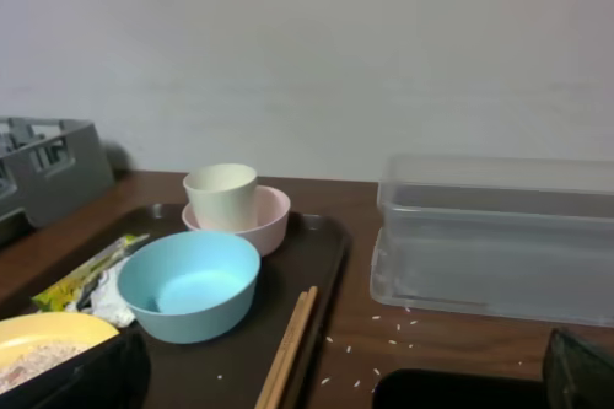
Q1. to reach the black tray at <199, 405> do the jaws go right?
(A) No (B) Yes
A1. (A)

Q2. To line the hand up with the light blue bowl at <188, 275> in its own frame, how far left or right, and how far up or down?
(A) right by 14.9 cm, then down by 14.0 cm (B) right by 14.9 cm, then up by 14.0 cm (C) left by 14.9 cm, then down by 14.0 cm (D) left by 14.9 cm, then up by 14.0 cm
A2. (C)

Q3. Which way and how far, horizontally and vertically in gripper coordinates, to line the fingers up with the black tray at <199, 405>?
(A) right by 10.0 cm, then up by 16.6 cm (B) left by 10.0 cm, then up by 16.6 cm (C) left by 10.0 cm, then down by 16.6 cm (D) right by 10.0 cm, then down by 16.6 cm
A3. (C)

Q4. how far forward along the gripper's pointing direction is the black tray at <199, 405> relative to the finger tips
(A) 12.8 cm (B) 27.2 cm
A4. (A)

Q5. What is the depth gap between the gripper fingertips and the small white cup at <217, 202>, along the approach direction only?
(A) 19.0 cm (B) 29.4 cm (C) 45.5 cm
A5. (B)

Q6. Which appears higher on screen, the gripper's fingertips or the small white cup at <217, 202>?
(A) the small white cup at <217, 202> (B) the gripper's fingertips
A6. (A)

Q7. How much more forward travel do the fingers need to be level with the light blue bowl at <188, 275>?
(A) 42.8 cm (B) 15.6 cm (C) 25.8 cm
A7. (C)

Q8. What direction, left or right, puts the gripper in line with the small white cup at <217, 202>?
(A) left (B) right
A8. (A)

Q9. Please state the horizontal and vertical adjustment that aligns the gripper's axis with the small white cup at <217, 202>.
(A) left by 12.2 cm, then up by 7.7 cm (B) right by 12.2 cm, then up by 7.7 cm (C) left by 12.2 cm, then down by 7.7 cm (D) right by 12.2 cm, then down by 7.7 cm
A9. (C)

